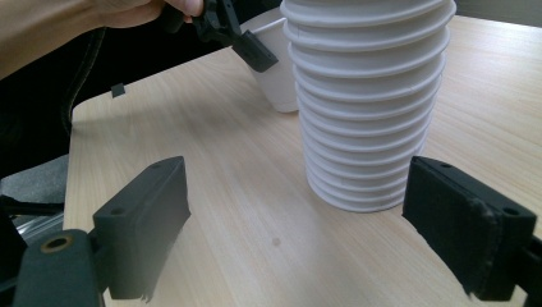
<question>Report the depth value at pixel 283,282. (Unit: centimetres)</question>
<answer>17.4 cm</answer>
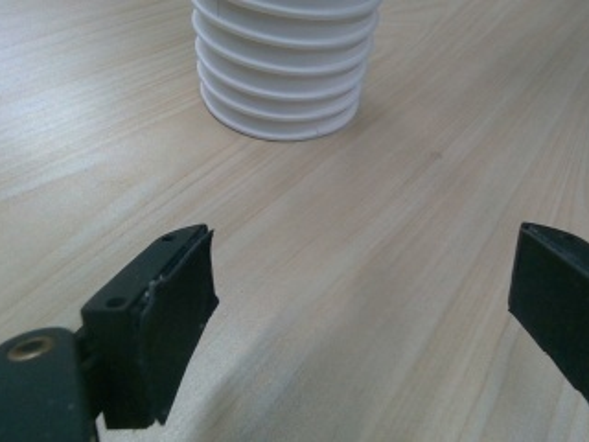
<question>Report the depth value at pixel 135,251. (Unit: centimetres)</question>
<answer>15.2 cm</answer>
